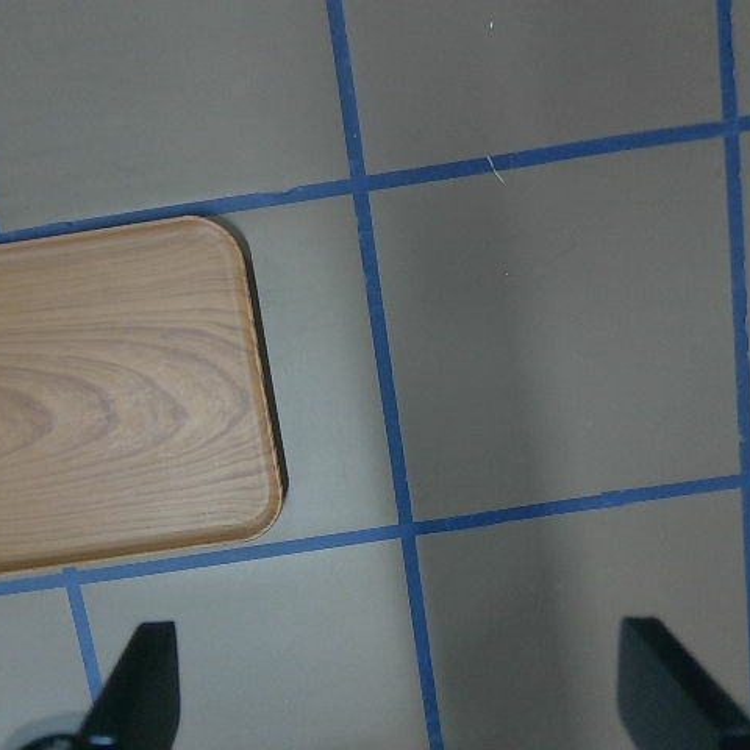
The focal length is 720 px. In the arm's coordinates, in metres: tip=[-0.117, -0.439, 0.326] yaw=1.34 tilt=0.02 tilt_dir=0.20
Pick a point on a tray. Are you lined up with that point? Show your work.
Tray: at (49, 402)
Spot straight below the gripper: (354, 396)
Gap right in the image ≈ -0.208 m
Gap up in the image ≈ 0.001 m
Image right, in the arm's axes = (cos(yaw), sin(yaw)) = (cos(1.34), sin(1.34)) = (0.229, 0.973)
Image up, in the arm's axes = (-sin(yaw), cos(yaw)) = (-0.973, 0.229)
Move = gap right × image right + gap up × image up = -0.208 × (0.229, 0.973) + 0.001 × (-0.973, 0.229) = (-0.049, -0.202) m
New position = tip + move = (-0.117, -0.439) + (-0.049, -0.202) = (-0.166, -0.641) m
Length of the move = √((-0.049)² + (-0.202)²) = 0.208 m
Lined up (within 0.02 m)? 0.208 ≥ 0.02, so no
